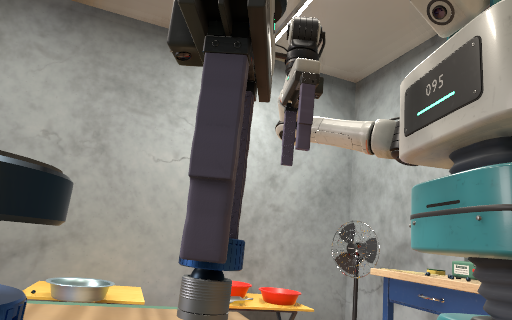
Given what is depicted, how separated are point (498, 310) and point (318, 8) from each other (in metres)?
2.570

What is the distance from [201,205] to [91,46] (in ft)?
10.424

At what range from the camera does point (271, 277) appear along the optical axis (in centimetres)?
315.0

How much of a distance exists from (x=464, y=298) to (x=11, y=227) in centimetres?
279.2

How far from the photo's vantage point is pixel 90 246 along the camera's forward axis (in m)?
2.694

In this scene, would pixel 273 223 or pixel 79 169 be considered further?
pixel 273 223

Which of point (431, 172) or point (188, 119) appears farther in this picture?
point (188, 119)

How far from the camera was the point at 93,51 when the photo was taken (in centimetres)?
294.3

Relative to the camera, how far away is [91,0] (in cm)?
292.5

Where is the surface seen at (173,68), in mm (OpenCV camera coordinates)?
(-713, -791, 3159)

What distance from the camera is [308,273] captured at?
328.0 centimetres

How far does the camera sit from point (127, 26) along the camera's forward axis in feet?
10.100

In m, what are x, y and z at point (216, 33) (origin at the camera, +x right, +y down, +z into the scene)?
(-0.024, -0.075, 0.218)

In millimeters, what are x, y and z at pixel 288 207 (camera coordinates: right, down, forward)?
(295, 432, 3322)

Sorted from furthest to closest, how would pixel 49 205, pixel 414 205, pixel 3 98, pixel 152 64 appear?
pixel 152 64, pixel 3 98, pixel 414 205, pixel 49 205

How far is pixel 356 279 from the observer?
8.814ft

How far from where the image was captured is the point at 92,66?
2.920 m

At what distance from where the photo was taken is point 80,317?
355mm

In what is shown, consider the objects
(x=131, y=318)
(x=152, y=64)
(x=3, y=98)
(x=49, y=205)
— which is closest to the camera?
(x=49, y=205)

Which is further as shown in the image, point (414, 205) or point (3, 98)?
point (3, 98)

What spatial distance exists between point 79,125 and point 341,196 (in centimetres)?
238.7

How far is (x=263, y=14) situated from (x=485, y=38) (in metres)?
0.440

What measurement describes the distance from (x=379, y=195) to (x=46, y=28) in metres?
3.036
